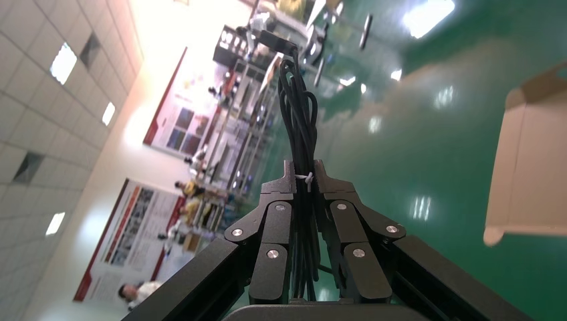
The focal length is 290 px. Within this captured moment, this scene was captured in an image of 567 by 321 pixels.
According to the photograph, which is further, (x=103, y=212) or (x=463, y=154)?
(x=103, y=212)

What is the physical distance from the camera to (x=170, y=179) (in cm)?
524.3

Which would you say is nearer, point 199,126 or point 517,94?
point 517,94

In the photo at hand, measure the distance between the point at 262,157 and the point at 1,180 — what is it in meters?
3.372

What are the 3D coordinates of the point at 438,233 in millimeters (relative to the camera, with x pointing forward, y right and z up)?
(666, 356, -159)

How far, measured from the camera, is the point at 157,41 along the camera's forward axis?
5496mm

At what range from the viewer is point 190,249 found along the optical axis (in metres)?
4.831

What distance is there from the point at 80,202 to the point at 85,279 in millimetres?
1241

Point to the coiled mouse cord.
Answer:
[297,101]

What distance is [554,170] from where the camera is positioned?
433 mm

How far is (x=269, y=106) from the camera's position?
5.258m

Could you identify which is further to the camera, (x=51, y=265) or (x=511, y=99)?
(x=51, y=265)

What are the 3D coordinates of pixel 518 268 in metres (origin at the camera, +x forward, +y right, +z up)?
(0.463, 0.376, -0.168)

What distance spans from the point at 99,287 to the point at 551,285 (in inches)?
227.77

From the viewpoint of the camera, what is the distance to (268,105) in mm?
5267

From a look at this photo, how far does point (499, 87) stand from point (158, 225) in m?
5.317

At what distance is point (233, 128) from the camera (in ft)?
17.494

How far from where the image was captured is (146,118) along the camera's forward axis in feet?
17.333
